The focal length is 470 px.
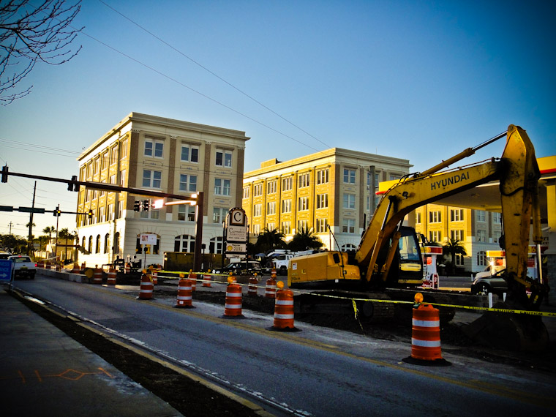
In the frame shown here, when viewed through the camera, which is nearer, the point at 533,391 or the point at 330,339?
the point at 533,391

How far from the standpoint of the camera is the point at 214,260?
50.5 m

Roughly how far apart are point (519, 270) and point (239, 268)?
31478 millimetres

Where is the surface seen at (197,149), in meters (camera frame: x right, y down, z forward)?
(-9.90, -7.21, 57.91)

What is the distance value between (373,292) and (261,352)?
594cm

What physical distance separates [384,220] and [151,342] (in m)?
6.98

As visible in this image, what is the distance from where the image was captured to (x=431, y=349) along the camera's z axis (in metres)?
8.21

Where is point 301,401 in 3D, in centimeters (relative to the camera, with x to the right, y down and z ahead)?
(29, 241, 591)

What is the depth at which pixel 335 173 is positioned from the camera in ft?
211

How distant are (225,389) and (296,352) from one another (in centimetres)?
297

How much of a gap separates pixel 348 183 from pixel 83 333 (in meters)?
57.2

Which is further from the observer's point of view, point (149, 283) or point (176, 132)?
point (176, 132)

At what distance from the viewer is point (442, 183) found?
1172cm

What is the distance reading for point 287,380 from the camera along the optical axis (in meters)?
6.91

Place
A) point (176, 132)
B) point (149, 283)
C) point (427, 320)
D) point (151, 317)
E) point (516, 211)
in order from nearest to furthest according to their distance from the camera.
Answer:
point (427, 320) < point (516, 211) < point (151, 317) < point (149, 283) < point (176, 132)

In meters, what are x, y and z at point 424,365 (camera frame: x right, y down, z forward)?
(2.48, 2.65, 7.98)

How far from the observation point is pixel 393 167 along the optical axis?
67625 millimetres

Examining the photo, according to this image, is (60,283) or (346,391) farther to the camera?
(60,283)

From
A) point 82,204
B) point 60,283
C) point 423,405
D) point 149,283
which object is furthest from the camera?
point 82,204

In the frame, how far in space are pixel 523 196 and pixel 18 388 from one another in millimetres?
9470

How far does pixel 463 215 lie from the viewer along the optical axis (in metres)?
70.5

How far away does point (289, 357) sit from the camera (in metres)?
8.54

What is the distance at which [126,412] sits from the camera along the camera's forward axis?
4.84 m
